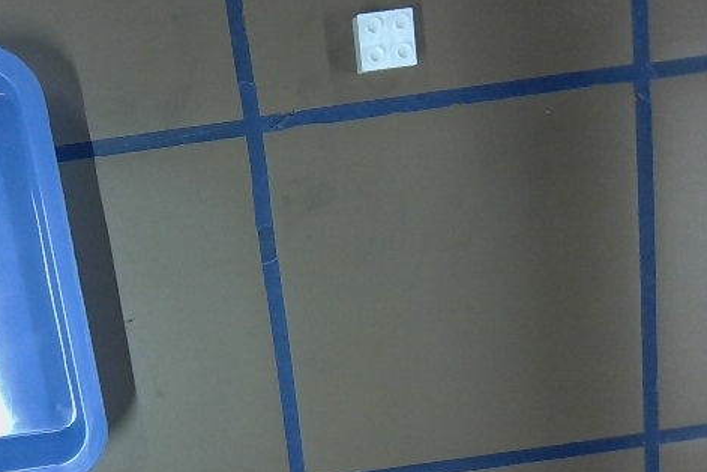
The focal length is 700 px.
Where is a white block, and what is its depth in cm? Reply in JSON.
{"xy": [383, 32], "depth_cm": 39.3}
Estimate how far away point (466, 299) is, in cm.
44.4
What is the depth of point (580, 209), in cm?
43.5
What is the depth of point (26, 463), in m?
0.436
